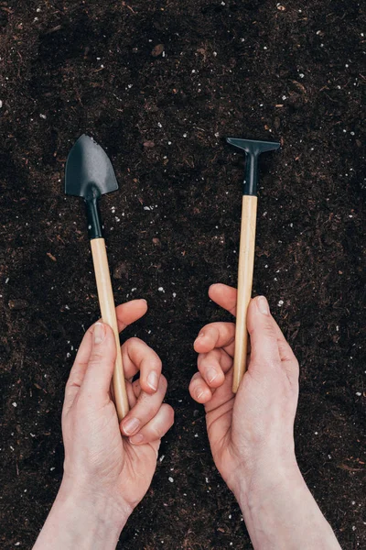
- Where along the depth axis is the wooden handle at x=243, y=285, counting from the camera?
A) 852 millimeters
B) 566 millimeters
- B
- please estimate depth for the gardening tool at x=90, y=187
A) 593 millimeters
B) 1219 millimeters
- A
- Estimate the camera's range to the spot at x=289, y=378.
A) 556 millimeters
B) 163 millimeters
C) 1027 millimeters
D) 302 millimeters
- A
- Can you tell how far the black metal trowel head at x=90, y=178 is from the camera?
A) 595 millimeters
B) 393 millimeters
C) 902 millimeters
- A
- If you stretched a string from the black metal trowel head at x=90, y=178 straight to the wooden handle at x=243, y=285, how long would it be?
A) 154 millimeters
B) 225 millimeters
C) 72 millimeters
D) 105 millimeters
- A
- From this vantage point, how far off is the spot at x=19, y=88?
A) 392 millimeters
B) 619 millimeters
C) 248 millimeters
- B
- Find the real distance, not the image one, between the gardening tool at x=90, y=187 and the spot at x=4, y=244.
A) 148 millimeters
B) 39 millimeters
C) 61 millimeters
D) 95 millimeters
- D
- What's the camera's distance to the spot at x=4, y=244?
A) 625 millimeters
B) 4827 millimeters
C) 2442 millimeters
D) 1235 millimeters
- A
